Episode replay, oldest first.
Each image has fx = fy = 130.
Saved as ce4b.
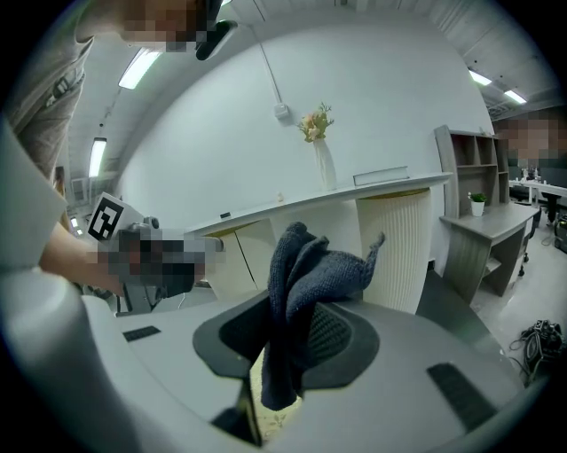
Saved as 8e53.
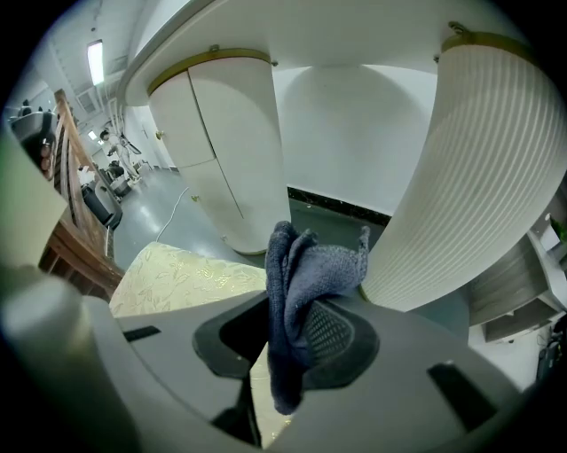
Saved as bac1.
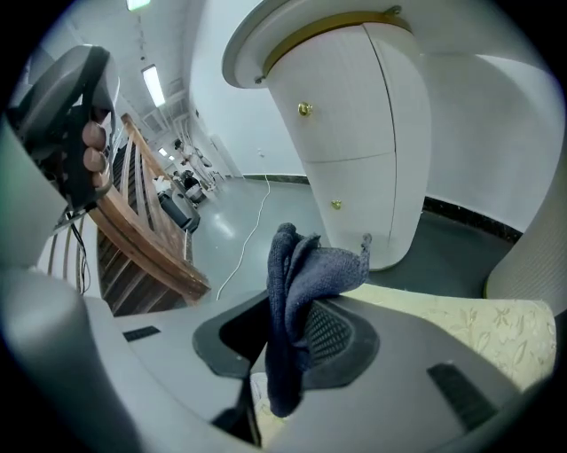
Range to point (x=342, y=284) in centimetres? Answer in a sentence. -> The range from the camera to point (x=342, y=284) is 8.2 centimeters.
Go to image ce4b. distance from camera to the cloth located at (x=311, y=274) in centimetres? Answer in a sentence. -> The distance between the lens and the cloth located at (x=311, y=274) is 9.3 centimeters.
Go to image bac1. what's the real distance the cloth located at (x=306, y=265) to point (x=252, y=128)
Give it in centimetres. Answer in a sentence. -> The segment joining the cloth located at (x=306, y=265) and point (x=252, y=128) has a length of 168.8 centimeters.
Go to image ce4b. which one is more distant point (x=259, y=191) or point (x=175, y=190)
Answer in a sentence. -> Of point (x=259, y=191) and point (x=175, y=190), the one sitting further away is point (x=175, y=190).
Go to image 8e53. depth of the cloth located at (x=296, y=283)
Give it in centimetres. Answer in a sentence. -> The z-distance from the camera to the cloth located at (x=296, y=283) is 9.4 centimeters.
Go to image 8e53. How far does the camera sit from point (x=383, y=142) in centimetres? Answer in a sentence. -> Relative to the camera, point (x=383, y=142) sits at a depth of 40.7 centimeters.
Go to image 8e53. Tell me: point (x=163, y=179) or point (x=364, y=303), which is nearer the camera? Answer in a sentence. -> Weighing point (x=163, y=179) against point (x=364, y=303) for camera distance, the nearer is point (x=364, y=303).
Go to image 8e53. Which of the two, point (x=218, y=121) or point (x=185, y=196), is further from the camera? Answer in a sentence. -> Between point (x=185, y=196) and point (x=218, y=121), the one that lies farther from the camera is point (x=185, y=196).
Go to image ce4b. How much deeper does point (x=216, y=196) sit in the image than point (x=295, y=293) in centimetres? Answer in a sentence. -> The depth offset of point (x=216, y=196) relative to point (x=295, y=293) is 90.2 centimeters.
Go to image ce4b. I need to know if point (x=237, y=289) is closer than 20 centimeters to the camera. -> no
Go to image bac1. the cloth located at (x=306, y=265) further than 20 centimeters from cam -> no
